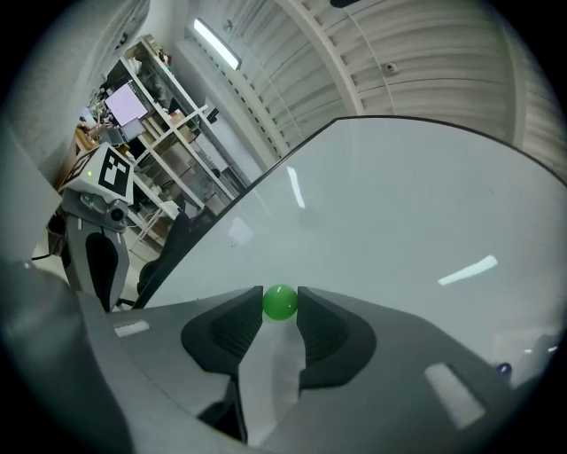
What's the z-distance of the spot at pixel <400, 231> from the camera in centimeters? 11.8
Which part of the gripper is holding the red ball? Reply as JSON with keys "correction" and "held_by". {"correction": "the ball is green, not red", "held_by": "the dark fingertips"}
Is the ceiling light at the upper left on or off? The ceiling light is on.
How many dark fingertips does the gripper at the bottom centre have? It has two dark fingertips.
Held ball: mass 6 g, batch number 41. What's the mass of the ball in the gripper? 6 g
Please report the distance between the lens and the spot at pixel <275, 309>. Measure in centimeters. 9.6
